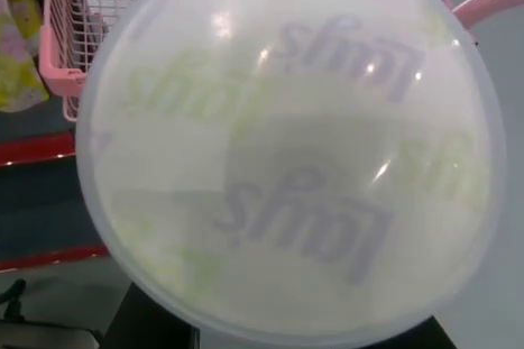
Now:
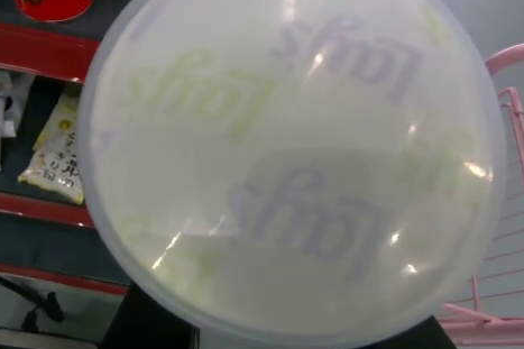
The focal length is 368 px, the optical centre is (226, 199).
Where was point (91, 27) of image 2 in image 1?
out of view
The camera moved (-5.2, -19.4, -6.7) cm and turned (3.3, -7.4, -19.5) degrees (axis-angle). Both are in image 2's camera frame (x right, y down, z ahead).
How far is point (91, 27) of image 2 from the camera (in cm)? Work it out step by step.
Same point in image 1: out of view, so can't triangulate
Depth by eye ≈ 32.7 cm
